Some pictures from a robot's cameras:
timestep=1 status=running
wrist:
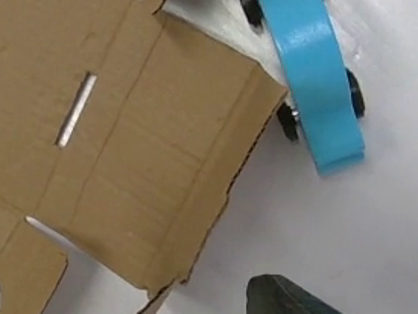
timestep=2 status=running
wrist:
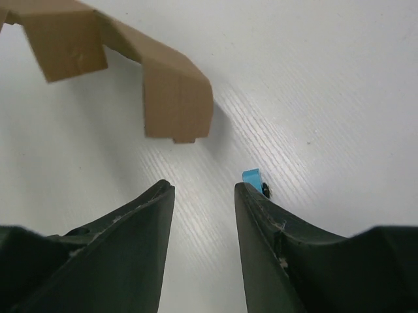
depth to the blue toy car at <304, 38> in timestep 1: 16.5 centimeters
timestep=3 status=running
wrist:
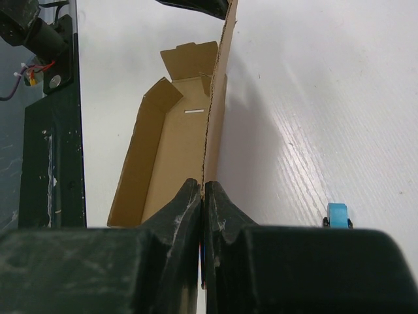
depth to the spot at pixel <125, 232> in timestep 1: 21.7 centimeters
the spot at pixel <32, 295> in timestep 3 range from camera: 2.9 centimeters
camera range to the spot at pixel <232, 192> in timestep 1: 21.2 centimeters
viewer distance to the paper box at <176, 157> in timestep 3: 33.6 centimeters
